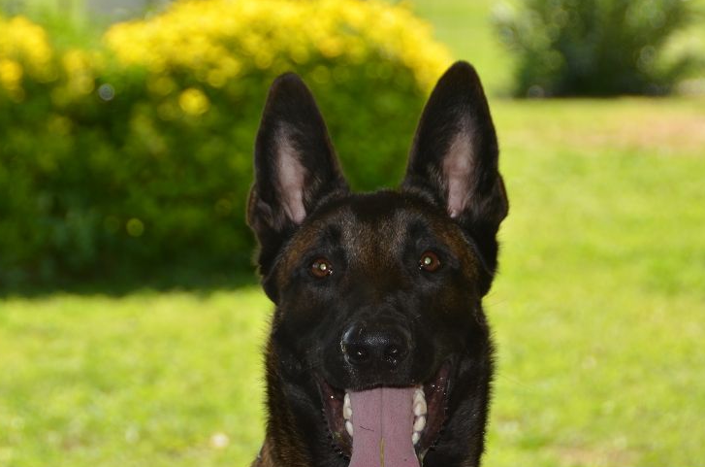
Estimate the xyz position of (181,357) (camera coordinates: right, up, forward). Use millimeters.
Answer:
(-1130, -822, 8656)

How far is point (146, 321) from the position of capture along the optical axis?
373 inches

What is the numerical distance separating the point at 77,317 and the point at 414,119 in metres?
3.39

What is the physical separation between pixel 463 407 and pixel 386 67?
24.4 ft

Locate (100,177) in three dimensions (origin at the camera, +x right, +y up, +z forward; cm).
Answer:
(-202, 45, 1050)

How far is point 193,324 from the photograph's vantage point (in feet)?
30.8

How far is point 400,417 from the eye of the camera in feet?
11.7

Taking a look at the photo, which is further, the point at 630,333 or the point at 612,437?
the point at 630,333

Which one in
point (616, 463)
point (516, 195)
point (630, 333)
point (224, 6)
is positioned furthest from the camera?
point (516, 195)

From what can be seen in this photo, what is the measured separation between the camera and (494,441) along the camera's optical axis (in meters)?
7.43

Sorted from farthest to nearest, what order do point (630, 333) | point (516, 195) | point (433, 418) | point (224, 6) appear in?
point (516, 195) → point (224, 6) → point (630, 333) → point (433, 418)

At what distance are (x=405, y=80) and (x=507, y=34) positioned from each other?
406 inches

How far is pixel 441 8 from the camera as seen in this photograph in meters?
36.0

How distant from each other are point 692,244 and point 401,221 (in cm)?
835

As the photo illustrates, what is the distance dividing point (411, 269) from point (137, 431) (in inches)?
160

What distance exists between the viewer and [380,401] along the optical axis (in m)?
3.53

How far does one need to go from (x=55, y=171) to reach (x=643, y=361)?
15.7 feet

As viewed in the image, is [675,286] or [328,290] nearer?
[328,290]

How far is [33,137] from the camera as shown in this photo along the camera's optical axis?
1025 cm

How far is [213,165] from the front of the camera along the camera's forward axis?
10.5 meters

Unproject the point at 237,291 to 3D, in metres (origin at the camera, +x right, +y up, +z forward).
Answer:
(-0.91, -0.46, 10.31)

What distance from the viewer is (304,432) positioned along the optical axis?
373cm
